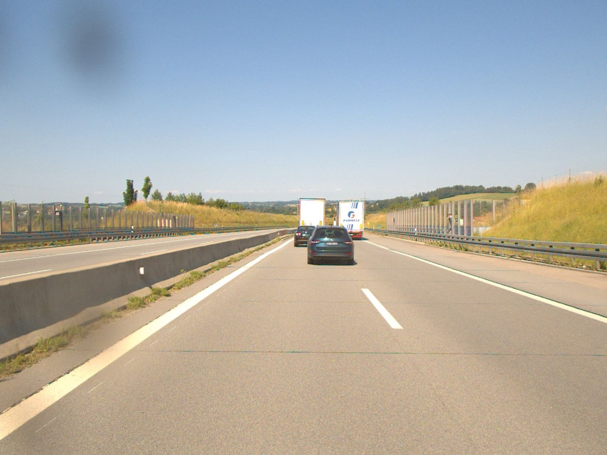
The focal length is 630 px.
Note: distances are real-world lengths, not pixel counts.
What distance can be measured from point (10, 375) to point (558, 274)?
1781cm

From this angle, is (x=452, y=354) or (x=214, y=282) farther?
(x=214, y=282)

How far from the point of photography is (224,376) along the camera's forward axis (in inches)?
252

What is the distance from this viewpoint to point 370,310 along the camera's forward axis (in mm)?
11355

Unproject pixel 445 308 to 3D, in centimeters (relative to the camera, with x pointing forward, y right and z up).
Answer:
(1174, 264, -143)

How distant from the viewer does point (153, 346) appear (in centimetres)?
790

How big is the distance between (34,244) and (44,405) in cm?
3896

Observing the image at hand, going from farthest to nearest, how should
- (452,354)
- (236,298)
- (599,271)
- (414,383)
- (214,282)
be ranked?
1. (599,271)
2. (214,282)
3. (236,298)
4. (452,354)
5. (414,383)

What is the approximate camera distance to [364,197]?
6429 cm

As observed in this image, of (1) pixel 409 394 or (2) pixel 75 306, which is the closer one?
(1) pixel 409 394

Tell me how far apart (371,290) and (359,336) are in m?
6.11

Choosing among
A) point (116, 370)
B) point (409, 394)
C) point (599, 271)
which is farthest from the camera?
point (599, 271)

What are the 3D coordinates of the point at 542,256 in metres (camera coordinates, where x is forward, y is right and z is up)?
(28.72, 10.94, -1.29)

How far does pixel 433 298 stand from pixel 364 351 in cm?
595

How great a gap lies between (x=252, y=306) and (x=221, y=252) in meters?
12.7

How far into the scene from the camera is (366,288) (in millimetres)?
15290

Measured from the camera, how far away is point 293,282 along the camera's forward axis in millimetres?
16847

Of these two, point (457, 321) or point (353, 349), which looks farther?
point (457, 321)

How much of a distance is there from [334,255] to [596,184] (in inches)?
791

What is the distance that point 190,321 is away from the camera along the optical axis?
9.95m

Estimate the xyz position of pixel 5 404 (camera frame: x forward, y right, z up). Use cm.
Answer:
(541, -250, -142)

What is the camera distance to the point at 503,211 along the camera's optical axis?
4726 centimetres

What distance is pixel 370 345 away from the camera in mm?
8048
